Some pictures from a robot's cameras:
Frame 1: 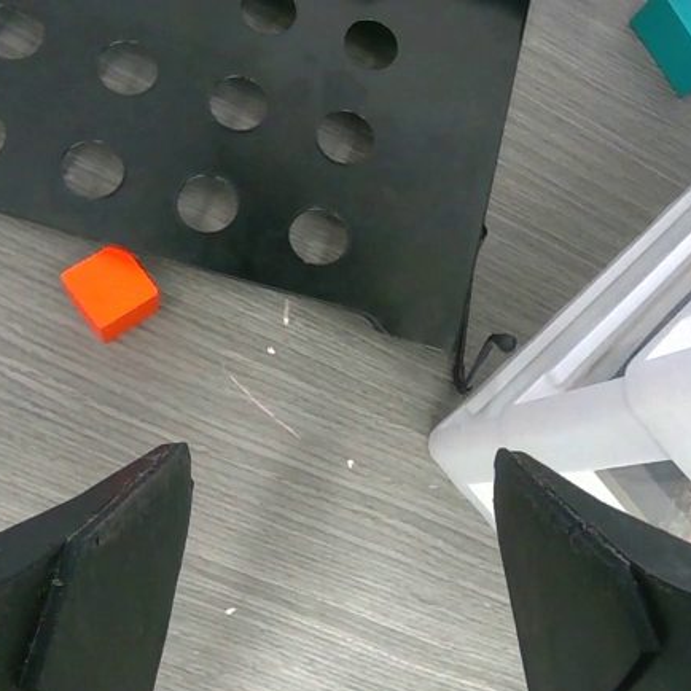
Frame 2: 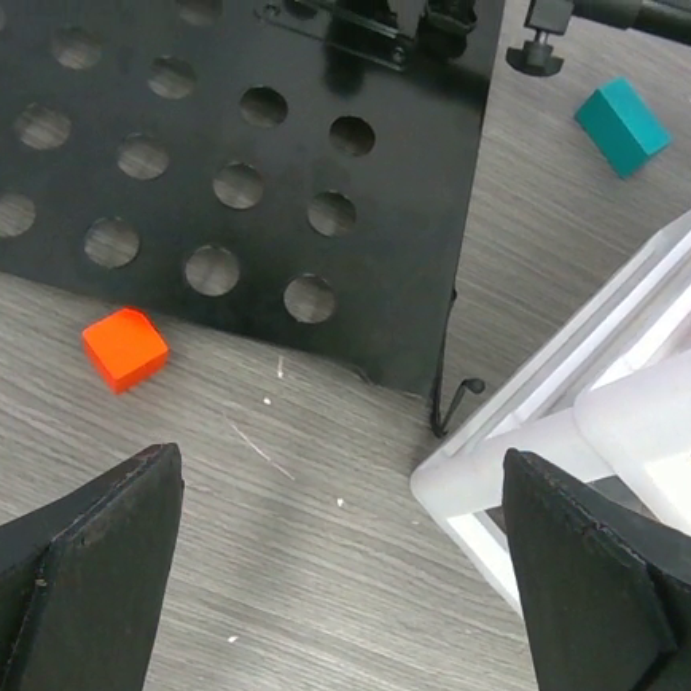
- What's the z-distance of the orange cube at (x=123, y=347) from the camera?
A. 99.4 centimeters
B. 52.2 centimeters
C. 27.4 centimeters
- C
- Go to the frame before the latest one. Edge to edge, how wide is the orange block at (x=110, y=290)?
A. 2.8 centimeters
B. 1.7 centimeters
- A
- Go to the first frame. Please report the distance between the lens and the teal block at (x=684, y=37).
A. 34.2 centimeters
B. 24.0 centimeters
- A
